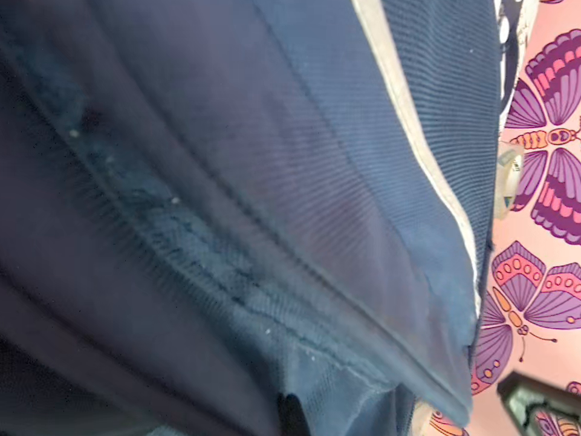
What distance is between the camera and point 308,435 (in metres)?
0.083

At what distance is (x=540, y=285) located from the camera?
69.7 centimetres

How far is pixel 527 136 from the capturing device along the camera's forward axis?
0.720 m

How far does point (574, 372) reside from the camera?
2.185ft

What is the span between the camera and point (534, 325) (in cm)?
69.8

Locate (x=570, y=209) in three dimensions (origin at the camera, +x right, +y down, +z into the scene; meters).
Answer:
(0.443, -0.016, 0.681)

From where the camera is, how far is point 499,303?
28.74 inches

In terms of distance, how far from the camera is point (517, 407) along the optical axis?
225 millimetres

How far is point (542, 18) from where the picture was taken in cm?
71.8

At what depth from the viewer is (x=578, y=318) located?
0.667 m

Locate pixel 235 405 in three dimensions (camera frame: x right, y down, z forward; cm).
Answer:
(-1.1, 3.2, 7.7)
